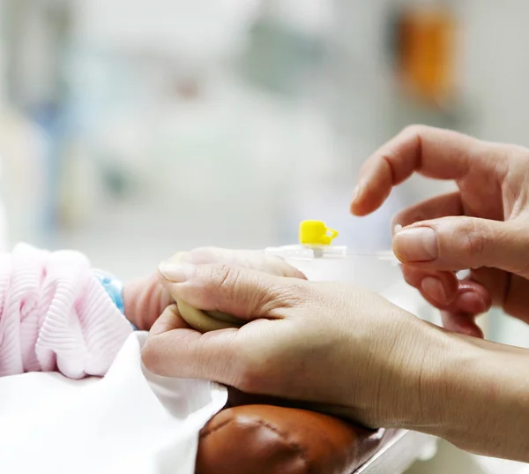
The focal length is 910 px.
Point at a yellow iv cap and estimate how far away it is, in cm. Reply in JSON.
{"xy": [316, 233], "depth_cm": 39.8}
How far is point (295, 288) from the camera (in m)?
0.327
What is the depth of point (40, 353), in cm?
36.2
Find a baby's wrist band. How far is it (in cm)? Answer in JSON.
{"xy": [113, 289], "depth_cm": 40.6}
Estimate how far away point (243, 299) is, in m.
0.325
